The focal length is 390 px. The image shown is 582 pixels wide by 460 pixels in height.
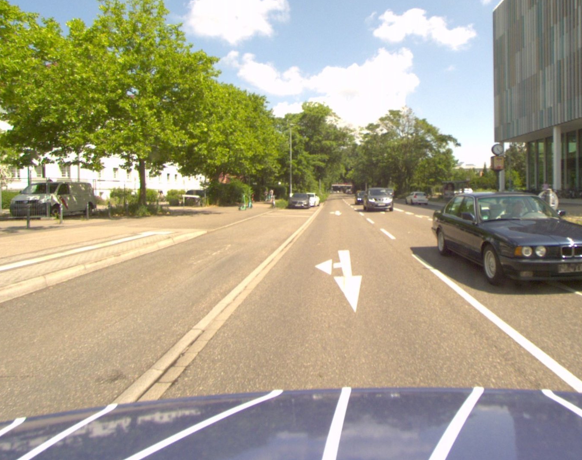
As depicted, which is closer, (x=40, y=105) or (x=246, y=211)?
(x=40, y=105)

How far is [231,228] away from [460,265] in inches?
455

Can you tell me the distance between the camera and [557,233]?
8.18 m

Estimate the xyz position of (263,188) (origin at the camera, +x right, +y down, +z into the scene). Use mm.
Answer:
(-3446, -5865, 55029)

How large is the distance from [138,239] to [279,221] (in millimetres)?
9184

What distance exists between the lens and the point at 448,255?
8.91 meters

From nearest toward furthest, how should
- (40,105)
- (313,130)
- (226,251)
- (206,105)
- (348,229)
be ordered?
(226,251) → (348,229) → (40,105) → (206,105) → (313,130)

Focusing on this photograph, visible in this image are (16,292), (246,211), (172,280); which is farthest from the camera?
(246,211)

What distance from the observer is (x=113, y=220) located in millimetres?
20685

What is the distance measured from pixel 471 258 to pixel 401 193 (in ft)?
211

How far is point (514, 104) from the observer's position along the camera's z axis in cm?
4704

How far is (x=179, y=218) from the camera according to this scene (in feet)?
73.5

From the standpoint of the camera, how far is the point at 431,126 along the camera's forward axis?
203ft

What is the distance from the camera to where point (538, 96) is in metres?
41.2

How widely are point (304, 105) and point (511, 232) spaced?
222 ft

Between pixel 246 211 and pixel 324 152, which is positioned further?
pixel 324 152

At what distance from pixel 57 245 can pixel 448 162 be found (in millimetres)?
65125

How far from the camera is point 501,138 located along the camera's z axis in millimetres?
51689

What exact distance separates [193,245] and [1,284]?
5677mm

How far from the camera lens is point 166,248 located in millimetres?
11450

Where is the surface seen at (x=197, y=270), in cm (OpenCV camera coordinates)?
(-189, 82, 873)

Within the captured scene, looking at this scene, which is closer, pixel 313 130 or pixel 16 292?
pixel 16 292

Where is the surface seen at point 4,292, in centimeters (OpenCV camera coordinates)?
(-415, 87, 661)
